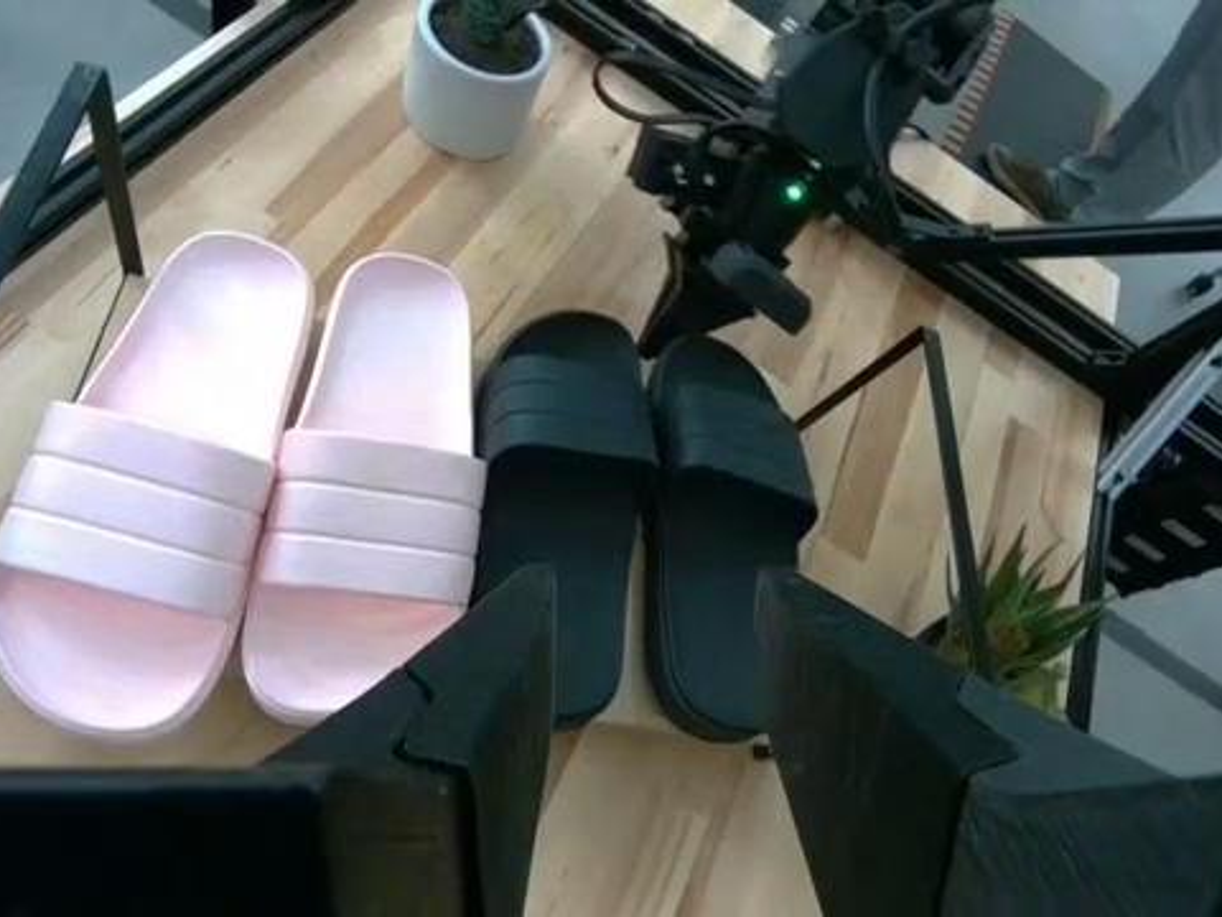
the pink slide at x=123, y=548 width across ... 9 cm
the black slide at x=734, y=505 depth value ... 46 cm
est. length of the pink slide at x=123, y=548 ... 24 cm
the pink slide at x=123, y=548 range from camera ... 33 cm
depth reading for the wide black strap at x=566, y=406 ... 43 cm
